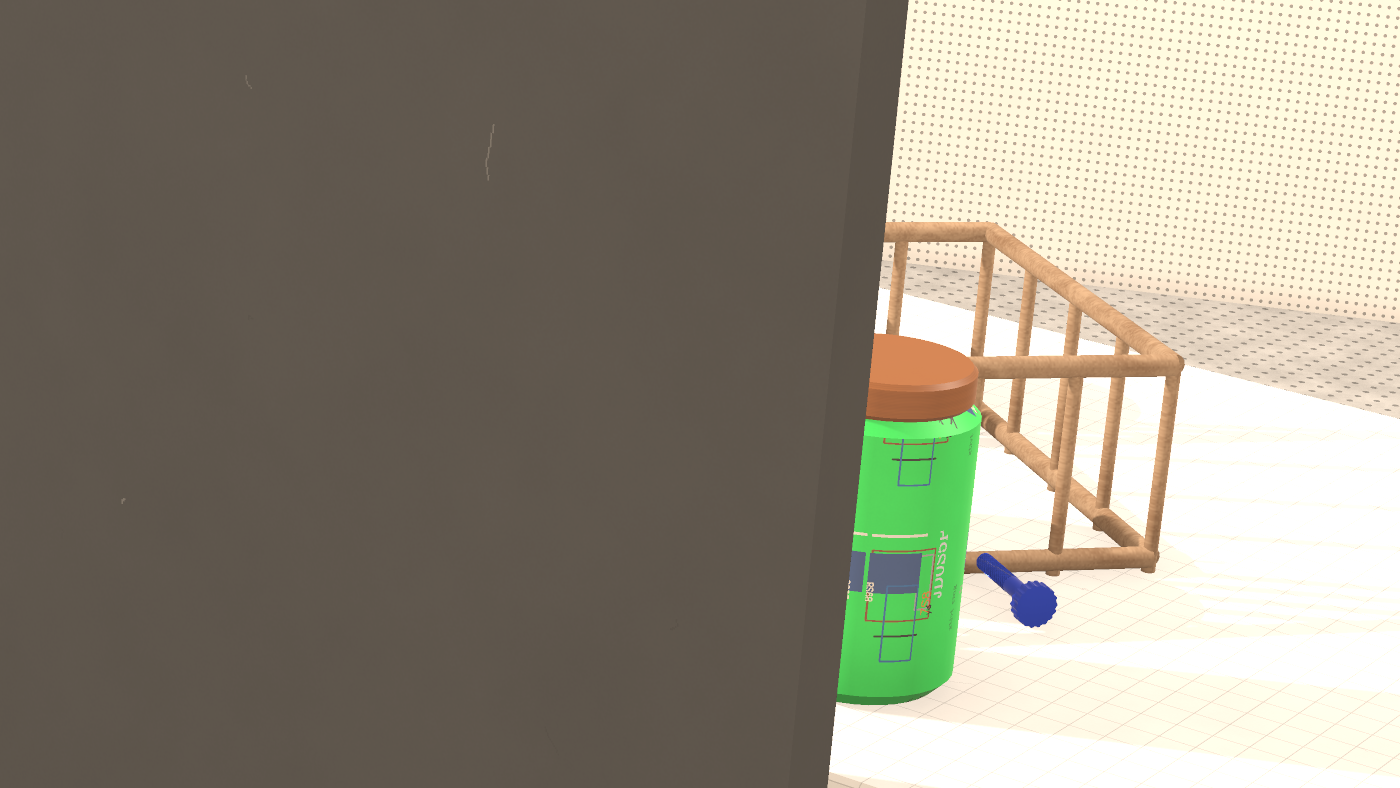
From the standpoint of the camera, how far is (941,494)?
138.5 centimetres

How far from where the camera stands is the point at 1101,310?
162.1cm

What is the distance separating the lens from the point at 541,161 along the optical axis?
88.3cm

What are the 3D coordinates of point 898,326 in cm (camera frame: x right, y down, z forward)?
(9.7, -3.3, 174.9)

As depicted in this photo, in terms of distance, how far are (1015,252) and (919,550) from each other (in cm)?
35.4

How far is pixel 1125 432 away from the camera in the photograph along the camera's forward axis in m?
1.778

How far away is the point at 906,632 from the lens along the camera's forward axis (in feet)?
4.583

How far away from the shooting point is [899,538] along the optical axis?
4.537 ft

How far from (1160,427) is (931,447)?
221 mm

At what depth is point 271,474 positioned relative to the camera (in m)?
0.953

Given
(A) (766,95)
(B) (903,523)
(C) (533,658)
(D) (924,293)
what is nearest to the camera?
(A) (766,95)

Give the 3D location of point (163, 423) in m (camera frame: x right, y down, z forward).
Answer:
(-0.146, 0.008, 0.971)

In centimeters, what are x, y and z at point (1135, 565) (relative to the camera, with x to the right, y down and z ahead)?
(19.2, 7.6, 157.9)

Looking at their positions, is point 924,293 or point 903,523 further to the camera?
point 924,293

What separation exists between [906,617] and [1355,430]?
49.3cm

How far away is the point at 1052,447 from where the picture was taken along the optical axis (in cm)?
167.6

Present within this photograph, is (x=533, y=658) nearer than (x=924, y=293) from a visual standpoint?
Yes

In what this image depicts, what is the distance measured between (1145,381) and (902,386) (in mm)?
520

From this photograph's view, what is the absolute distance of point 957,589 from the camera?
1413 mm

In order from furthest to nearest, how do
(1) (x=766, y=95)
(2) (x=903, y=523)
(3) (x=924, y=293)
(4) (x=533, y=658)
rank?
(3) (x=924, y=293)
(2) (x=903, y=523)
(4) (x=533, y=658)
(1) (x=766, y=95)

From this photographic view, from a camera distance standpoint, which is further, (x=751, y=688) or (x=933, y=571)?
(x=933, y=571)

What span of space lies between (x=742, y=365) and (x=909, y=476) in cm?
51.9

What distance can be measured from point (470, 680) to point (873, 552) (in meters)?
0.471
